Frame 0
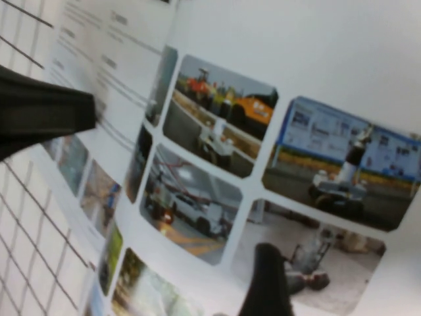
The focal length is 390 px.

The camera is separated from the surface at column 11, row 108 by 0.258 metres.
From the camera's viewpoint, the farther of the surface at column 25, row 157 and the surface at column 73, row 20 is the surface at column 25, row 157.
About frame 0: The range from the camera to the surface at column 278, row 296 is 0.087 metres.
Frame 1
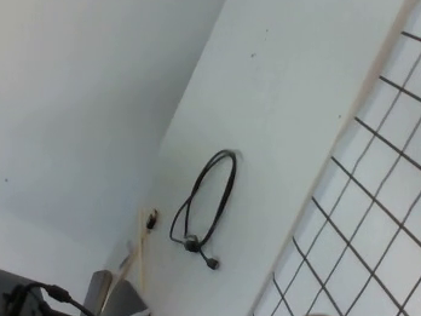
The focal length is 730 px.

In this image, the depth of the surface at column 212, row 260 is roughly 0.806 metres.
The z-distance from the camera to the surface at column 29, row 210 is 1.347 metres.
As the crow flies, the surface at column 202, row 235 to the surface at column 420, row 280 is 0.429 metres.
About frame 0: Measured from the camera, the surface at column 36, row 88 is 0.266 metres away.
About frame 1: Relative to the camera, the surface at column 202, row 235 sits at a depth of 0.880 metres.
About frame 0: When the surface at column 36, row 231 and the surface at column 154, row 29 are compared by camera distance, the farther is the surface at column 36, row 231.
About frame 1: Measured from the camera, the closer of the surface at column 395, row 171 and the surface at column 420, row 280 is the surface at column 420, row 280.
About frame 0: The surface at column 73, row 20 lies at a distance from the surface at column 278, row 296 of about 0.328 metres.
